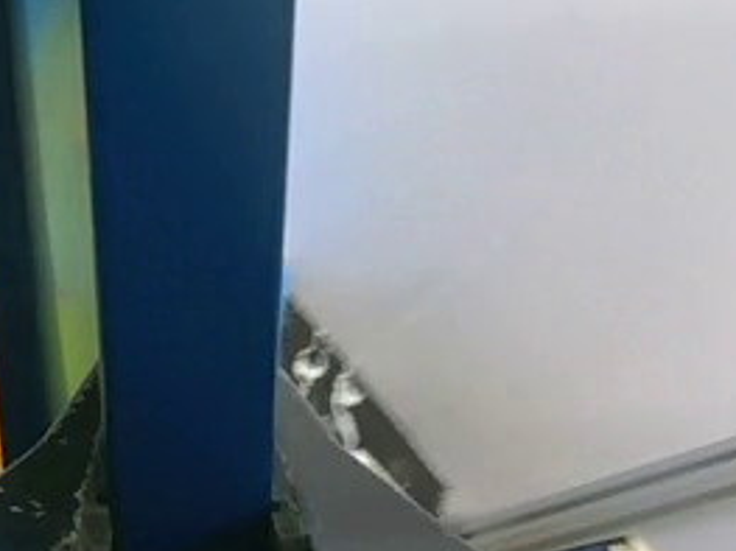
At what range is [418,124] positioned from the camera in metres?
0.631

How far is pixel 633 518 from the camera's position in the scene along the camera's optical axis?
0.757 metres

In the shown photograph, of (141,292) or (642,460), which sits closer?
(141,292)

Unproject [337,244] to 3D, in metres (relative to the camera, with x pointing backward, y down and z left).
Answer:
(-0.693, -0.020, 0.021)

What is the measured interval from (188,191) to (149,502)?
1.17 inches

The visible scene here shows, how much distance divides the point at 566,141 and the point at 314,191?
0.494 ft

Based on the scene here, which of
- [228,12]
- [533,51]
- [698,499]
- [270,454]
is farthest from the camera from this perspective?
[698,499]

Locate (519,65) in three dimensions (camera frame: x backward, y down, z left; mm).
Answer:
(-600, -113, -79)

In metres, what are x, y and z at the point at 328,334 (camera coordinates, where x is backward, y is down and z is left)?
(-0.739, 0.039, 0.028)

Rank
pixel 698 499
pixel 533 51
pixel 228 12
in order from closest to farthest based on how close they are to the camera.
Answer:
pixel 228 12 < pixel 533 51 < pixel 698 499

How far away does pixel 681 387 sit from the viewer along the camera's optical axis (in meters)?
0.717

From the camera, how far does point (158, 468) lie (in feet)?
0.296

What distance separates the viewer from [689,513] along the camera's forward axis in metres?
0.741

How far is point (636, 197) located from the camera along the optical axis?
64.0 cm

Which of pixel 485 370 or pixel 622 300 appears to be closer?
pixel 622 300

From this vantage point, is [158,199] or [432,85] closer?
[158,199]

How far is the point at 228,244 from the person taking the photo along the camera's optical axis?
8.0cm

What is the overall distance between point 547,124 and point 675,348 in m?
0.173

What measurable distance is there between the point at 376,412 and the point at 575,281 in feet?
0.551

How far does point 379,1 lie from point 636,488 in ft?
1.226

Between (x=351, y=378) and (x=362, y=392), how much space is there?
0.048 ft

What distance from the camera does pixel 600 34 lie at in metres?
0.584

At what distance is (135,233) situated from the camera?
78 mm
